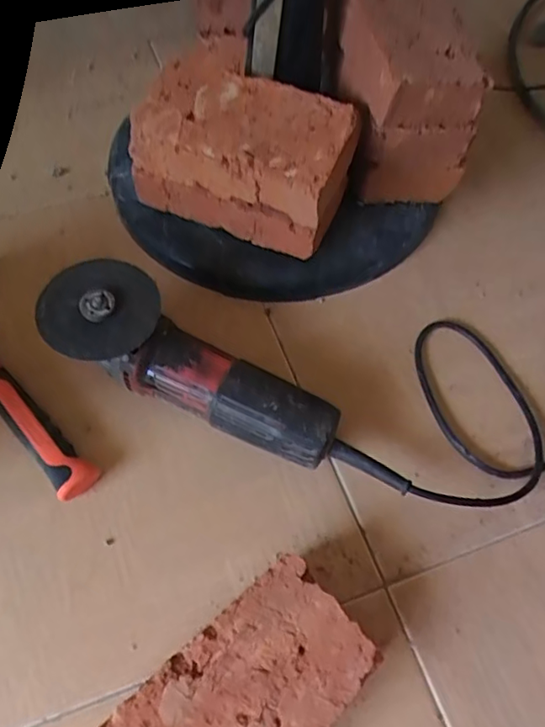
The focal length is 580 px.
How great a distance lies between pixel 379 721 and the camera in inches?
16.70

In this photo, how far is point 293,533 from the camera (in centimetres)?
49.0

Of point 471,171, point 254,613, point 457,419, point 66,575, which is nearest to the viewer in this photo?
point 254,613

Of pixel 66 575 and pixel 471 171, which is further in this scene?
pixel 471 171

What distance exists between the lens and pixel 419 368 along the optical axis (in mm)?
563

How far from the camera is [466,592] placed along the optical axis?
18.65 inches

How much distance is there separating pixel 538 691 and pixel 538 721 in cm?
2.0

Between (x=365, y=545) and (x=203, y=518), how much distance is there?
0.451 ft

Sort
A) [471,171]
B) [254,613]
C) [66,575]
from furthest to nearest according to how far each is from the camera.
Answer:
[471,171]
[66,575]
[254,613]

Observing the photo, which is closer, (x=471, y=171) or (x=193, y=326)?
(x=193, y=326)

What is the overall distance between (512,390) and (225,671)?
14.01 inches

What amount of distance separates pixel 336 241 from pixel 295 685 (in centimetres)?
39.1

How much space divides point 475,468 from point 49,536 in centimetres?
36.7

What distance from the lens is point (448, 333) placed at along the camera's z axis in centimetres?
58.6

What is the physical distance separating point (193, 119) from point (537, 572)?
48.1cm

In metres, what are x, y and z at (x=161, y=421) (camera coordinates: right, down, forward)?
(-0.100, 0.052, 0.527)

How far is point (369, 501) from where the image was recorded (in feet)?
1.650

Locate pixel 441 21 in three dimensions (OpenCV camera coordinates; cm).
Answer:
(13.1, -26.4, 45.2)

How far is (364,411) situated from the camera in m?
0.549

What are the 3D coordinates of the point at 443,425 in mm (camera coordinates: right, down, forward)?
(157, 57, 536)

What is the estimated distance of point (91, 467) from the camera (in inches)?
19.46

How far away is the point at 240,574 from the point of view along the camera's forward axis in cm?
47.3

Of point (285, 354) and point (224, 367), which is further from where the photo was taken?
point (285, 354)
